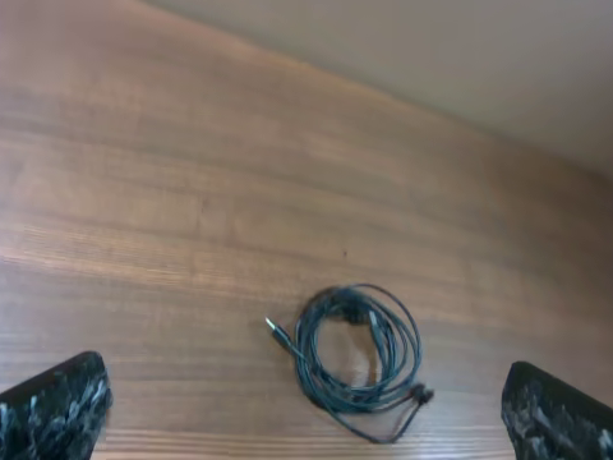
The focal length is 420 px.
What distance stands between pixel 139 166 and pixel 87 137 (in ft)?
0.185

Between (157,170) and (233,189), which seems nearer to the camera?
(157,170)

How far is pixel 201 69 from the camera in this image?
523 millimetres

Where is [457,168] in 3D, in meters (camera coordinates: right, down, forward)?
(0.247, -0.101, 0.674)

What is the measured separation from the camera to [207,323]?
1.239 feet

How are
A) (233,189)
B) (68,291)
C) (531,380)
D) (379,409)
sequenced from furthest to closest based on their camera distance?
1. (233,189)
2. (379,409)
3. (68,291)
4. (531,380)

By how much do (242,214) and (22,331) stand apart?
22.1cm

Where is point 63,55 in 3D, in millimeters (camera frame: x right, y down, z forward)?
(-261, -187, 444)

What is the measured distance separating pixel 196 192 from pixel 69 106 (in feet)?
0.496

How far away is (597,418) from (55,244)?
0.387 meters

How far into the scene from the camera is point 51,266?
0.344m

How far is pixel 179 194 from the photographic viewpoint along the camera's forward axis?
1.400 ft

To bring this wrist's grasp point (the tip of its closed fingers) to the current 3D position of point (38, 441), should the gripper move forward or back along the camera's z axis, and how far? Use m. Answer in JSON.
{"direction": "back", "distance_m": 0.021}

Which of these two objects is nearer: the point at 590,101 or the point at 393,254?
the point at 393,254

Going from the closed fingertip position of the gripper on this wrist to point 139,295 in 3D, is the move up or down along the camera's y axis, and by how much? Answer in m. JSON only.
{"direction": "down", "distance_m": 0.024}

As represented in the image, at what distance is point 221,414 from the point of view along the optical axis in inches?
13.68

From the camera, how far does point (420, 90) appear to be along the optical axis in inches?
27.50

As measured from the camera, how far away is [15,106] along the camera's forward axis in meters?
0.395

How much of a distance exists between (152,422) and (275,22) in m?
0.517

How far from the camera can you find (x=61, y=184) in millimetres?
379

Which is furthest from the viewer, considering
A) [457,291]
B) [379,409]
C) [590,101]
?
[590,101]

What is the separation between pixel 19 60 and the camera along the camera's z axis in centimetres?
41.8

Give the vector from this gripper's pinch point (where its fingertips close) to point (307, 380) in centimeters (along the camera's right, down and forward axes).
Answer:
(0.0, 10.6, 28.9)

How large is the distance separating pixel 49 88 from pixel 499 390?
23.71 inches

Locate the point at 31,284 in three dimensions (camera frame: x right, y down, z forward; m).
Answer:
(-0.220, 0.043, 0.330)

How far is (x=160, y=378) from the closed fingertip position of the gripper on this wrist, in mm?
286
